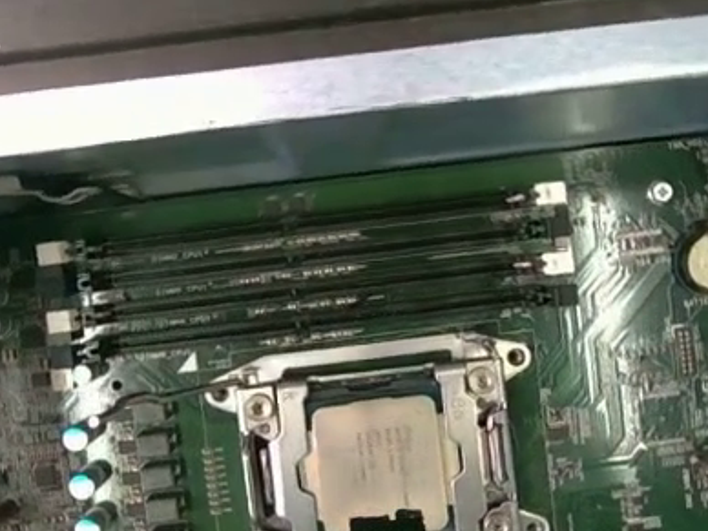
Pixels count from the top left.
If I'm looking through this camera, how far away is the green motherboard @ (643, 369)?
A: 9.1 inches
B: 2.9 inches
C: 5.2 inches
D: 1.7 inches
A
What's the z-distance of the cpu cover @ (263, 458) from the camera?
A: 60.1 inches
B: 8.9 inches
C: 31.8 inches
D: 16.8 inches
B
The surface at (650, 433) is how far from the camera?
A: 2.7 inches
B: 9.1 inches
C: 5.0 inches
B
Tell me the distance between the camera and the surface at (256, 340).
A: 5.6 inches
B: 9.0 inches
B
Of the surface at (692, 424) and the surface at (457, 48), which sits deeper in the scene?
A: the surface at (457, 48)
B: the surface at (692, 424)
B
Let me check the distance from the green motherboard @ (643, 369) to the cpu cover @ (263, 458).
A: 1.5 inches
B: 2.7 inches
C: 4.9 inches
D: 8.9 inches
C
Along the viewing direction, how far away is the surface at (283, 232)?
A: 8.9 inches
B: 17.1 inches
A
